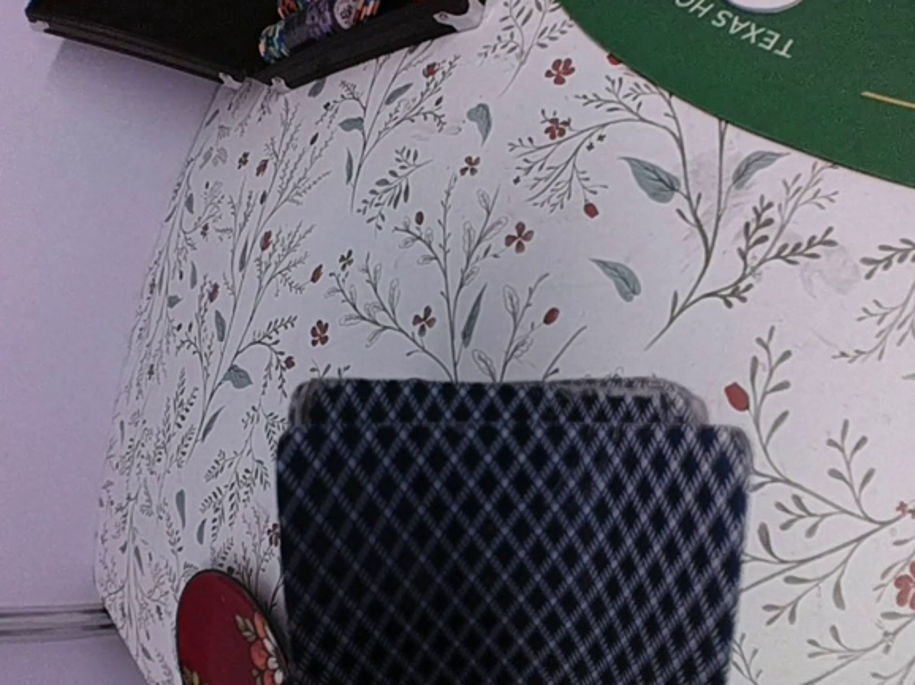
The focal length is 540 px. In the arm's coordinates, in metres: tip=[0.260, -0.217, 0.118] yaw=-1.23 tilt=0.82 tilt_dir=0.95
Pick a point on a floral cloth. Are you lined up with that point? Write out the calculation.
Floral cloth: at (817, 296)
Going straight down, the gripper lands at: (490, 637)
Gap right in the picture ≈ 0.070 m
Gap up in the picture ≈ 0.090 m
Picture right, in the arm's axes = (cos(yaw), sin(yaw)) = (cos(-1.23), sin(-1.23)) = (0.334, -0.942)
Picture up, in the arm's axes = (-sin(yaw), cos(yaw)) = (0.942, 0.334)
Move = gap right * picture right + gap up * picture up = 0.070 * (0.334, -0.942) + 0.090 * (0.942, 0.334) = (0.108, -0.036) m
Goal = tip + move = (0.260, -0.217) + (0.108, -0.036) = (0.368, -0.253) m
Length of the move = sqrt(0.108^2 + (-0.036)^2) = 0.114 m
Lined up (within 0.02 m)? 0.114 >= 0.02, so no
